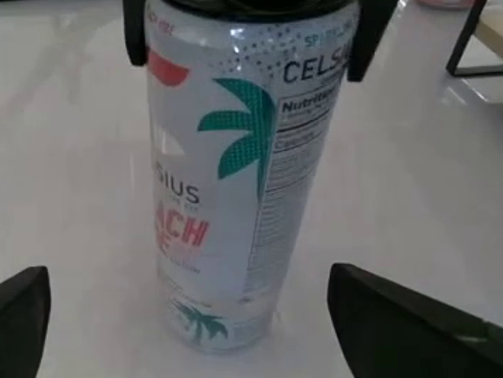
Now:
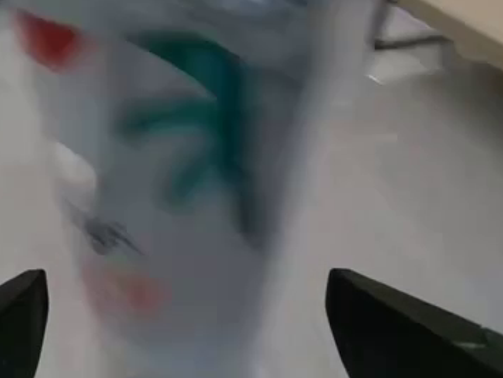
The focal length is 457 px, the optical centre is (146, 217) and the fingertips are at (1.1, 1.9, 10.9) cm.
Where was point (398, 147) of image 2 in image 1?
[447, 166]
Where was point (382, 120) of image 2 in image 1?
[439, 141]
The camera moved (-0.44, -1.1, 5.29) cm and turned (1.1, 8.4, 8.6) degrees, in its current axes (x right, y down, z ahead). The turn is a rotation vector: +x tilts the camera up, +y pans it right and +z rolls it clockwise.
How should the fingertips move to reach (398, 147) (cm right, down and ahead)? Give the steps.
In image 1: (447, 166)
Lens distortion: small
With the camera's turn undone = (447, 166) rotated by (-1.1, -8.4, -8.6) degrees = (349, 142)
Disparity in x = 349 - 398 = -49 px
Pixels from centre = 349 - 146 = 203 px
Depth = (focal length * move right - pixels from centre * move ahead) / disparity = (457 * (-0.44) - 203 * 5.29) / (-49) = (-201.08 - 1073.87) / (-49) = -1274.95 / (-49) = 26.0 cm
Right of the camera = (x - centre x) * depth / focal length = (398 - 146) * 26.0 / 457 = 14.3 cm
Down from the camera = (y - centre y) * depth / focal length = (147 - 217) * 26.0 / 457 = -4.0 cm
Offset = (right, down, depth) - fingertips = (14.3, -4.0, 26.0) - (1.1, 1.9, 10.9) = (13.2, -5.9, 15.1) cm
Between the fingers? no
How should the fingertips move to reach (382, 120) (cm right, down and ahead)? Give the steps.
In image 1: (439, 141)
Lens distortion: small
With the camera's turn undone = (439, 141) rotated by (-1.1, -8.4, -8.6) degrees = (339, 121)
Disparity in x = 339 - 382 = -43 px
Pixels from centre = 339 - 146 = 193 px
Depth = (focal length * move right - pixels from centre * move ahead) / disparity = (457 * (-0.44) - 193 * 5.29) / (-43) = (-201.08 - 1020.97) / (-43) = -1222.05 / (-43) = 28.4 cm
Right of the camera ≈ 14.8 cm
Down from the camera ≈ -6.1 cm
Offset = (right, down, depth) - fingertips = (14.8, -6.1, 28.4) - (1.1, 1.9, 10.9) = (13.7, -8.0, 17.5) cm
Between the fingers? no
